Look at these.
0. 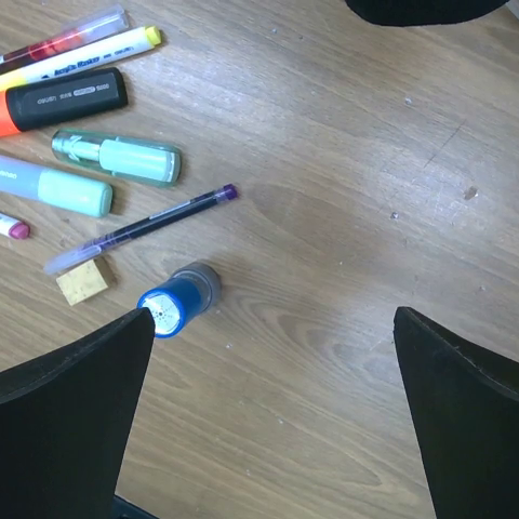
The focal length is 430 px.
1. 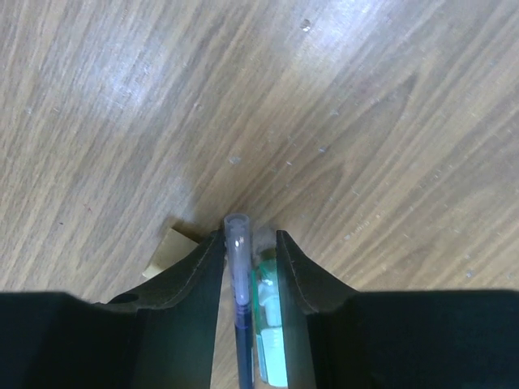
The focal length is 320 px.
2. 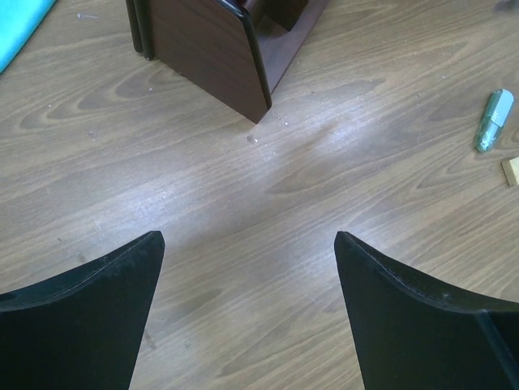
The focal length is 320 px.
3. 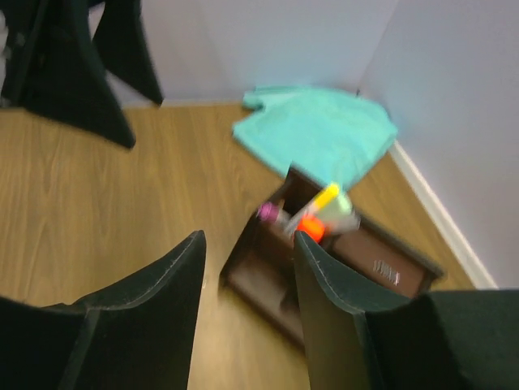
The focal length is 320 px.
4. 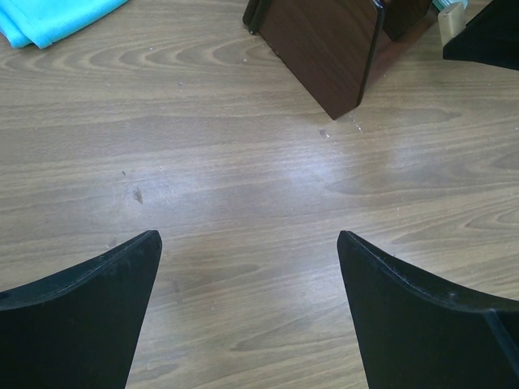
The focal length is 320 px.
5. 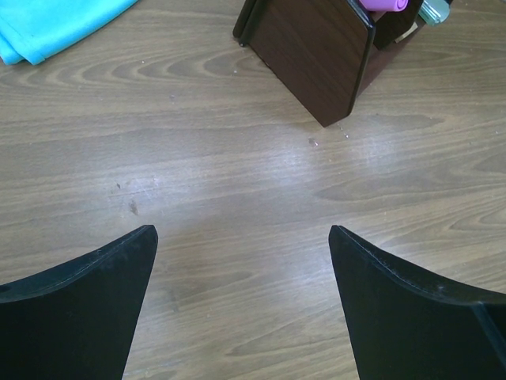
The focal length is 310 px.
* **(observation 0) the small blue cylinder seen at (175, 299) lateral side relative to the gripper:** left
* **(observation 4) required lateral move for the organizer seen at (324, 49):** right
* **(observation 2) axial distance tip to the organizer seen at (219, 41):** 15 cm
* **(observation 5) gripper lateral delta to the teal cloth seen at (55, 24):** left by 17 cm
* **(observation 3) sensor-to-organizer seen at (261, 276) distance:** 39 cm
